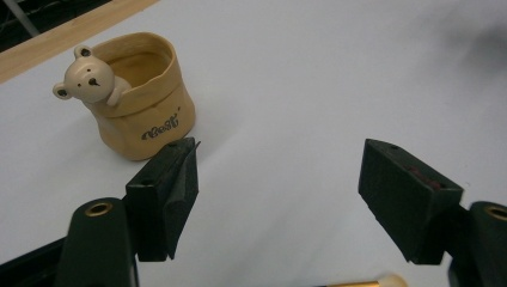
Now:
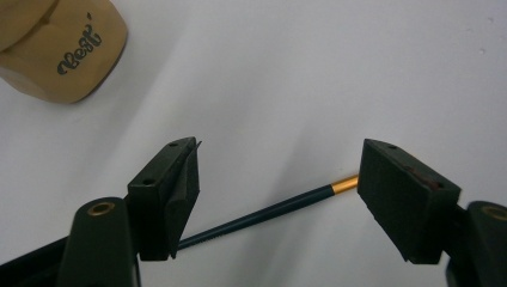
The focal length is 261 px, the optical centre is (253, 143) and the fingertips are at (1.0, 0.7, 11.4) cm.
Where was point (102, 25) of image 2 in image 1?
[182, 115]
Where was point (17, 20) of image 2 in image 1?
[140, 102]
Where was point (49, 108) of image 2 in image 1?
[116, 159]
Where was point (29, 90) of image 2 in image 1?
[114, 143]
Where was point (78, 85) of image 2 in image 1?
[147, 150]
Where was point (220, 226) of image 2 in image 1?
out of view
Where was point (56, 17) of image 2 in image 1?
[161, 105]
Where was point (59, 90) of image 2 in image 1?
[134, 149]
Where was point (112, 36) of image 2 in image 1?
[185, 123]
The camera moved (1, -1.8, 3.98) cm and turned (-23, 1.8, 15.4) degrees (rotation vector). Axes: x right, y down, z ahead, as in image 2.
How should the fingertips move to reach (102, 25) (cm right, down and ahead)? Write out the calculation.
Match in image 1: (182, 115)
Lens distortion: small
Corrected for the turn = (182, 115) rotated by (23, -1.8, -15.4) degrees = (143, 24)
Parallax in x = 143 - 102 = 41 px
Pixels from centre = 143 - 253 = -110 px
Depth = (focal length * move right - pixels from centre * move ahead) / parallax = (261 * 1 - (-110) * 3.98) / 41 = (261 - (-437.8)) / 41 = 698.8 / 41 = 17.0 cm
Right of the camera ~ -10.0 cm
Down from the camera ~ -7.8 cm
From the fingertips = (right, down, depth) - fingertips = (-10.0, -7.8, 17.0) - (1.0, 0.7, 11.4) = (-11.0, -8.5, 5.6) cm
Between the fingers? no
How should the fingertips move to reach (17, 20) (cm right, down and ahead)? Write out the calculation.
Match in image 1: (140, 102)
Lens distortion: small
Corrected for the turn = (140, 102) rotated by (23, -1.8, -15.4) degrees = (91, 21)
Parallax in x = 91 - 17 = 74 px
Pixels from centre = 91 - 253 = -162 px
Depth = (focal length * move right - pixels from centre * move ahead) / parallax = (261 * 1 - (-162) * 3.98) / 74 = (261 - (-644.76)) / 74 = 905.76 / 74 = 12.2 cm
Right of the camera ~ -11.2 cm
Down from the camera ~ -5.8 cm
From the fingertips = (right, down, depth) - fingertips = (-11.2, -5.8, 12.2) - (1.0, 0.7, 11.4) = (-12.2, -6.5, 0.8) cm
Between the fingers? no
